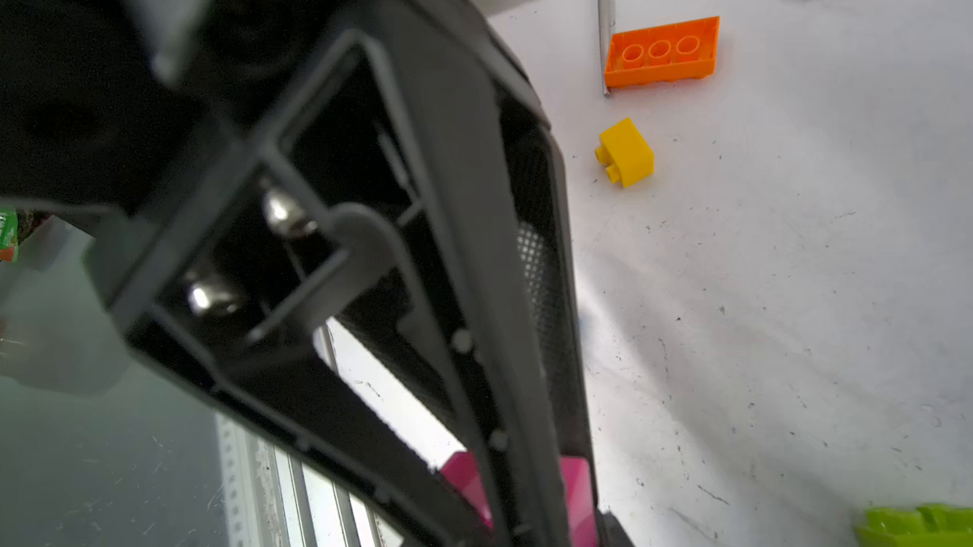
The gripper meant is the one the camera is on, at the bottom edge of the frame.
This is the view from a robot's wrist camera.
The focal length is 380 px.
[INFO] the yellow brick at 625,153 separation from fingertips (cm): 20.2
[INFO] the orange brick at 663,54 left or right of hand: right
[INFO] in-hand camera vertical offset from the gripper's centerline to the orange brick at 663,54 (cm): up: 12.1
[INFO] gripper advance to level with the orange brick at 663,54 (cm): 23.2
